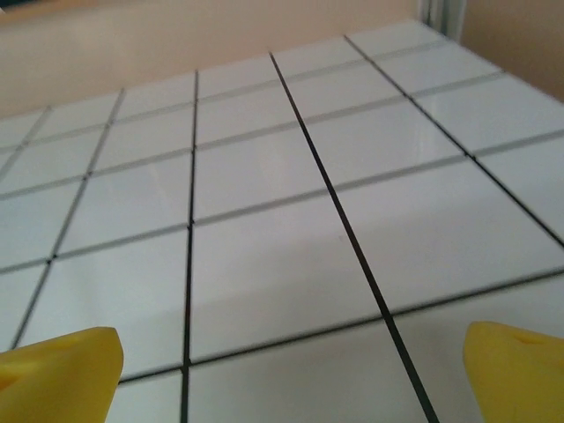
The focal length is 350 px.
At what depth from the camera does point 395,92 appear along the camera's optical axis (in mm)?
325

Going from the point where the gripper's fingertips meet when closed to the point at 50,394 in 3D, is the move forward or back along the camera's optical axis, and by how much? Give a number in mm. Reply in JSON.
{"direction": "back", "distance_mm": 25}

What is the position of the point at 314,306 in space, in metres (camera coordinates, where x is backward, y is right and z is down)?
(-0.178, 0.017, 0.047)

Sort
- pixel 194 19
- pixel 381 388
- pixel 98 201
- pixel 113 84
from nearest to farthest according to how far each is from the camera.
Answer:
pixel 381 388
pixel 98 201
pixel 194 19
pixel 113 84

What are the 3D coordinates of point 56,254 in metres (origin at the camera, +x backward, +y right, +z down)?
(-0.243, -0.158, 0.027)

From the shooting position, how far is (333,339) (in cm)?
16.3

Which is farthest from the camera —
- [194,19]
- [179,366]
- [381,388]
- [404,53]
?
[194,19]

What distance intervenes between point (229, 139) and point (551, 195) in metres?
0.242

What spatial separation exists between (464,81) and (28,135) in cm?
47.5

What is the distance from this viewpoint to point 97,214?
0.268m

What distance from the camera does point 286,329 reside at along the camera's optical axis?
171 mm

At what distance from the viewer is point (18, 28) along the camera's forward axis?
1.298 ft

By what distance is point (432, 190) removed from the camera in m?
0.223

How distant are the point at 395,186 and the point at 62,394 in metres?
0.209

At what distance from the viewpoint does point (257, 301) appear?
0.186 metres

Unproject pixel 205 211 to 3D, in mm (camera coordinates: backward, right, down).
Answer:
(-247, -54, -2)

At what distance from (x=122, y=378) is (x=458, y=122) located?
286 millimetres

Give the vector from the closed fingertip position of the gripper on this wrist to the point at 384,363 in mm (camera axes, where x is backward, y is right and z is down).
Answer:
(-59, 43, 31)

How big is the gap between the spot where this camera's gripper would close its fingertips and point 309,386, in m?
0.070

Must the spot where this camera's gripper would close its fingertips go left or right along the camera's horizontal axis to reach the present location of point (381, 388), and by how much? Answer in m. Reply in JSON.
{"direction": "right", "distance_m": 0.039}

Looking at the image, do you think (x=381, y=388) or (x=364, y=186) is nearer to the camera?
(x=381, y=388)

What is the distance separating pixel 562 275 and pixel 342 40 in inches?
15.17

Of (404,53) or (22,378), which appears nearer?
(22,378)

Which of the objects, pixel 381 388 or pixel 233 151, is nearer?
pixel 381 388

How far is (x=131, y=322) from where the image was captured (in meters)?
0.190

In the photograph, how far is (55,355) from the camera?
7.4 centimetres

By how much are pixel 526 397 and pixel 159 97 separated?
1.427ft
